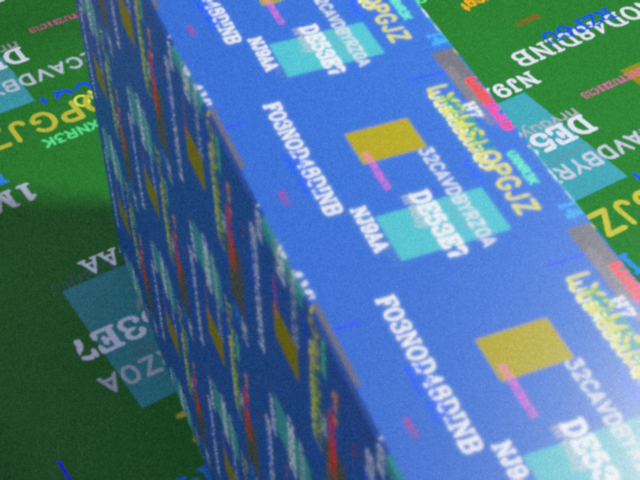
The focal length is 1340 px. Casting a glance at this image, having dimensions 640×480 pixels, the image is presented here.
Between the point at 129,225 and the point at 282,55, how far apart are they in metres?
0.196

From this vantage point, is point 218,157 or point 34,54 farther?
point 34,54

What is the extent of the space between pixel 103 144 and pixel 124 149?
5.7 centimetres

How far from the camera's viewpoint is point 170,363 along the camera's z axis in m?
0.488

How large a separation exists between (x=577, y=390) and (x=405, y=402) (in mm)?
31

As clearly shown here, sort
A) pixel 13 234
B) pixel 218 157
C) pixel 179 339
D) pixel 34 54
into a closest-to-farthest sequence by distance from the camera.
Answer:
1. pixel 218 157
2. pixel 179 339
3. pixel 13 234
4. pixel 34 54

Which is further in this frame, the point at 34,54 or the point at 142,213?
the point at 34,54

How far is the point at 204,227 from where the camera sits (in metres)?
0.340

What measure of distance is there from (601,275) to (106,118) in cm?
25.6

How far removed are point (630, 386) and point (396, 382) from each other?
4.1cm

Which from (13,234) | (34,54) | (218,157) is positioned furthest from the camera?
(34,54)

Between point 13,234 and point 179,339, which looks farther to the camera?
point 13,234

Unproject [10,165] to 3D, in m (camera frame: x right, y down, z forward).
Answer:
(-0.137, -0.033, 0.592)

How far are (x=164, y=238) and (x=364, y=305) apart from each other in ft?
0.563

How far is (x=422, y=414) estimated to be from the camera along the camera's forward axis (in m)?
0.234

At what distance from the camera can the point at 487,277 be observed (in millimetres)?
258

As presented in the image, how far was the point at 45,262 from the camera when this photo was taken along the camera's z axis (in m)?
0.547

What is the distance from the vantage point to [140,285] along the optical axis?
1.681 ft

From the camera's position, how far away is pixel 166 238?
0.410 metres

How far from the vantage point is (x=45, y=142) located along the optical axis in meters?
0.603

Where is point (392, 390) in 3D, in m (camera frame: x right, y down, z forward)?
(0.013, 0.027, 0.238)

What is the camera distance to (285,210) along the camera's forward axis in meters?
0.273

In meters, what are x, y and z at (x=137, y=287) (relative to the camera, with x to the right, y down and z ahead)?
(-0.072, 0.019, 0.524)
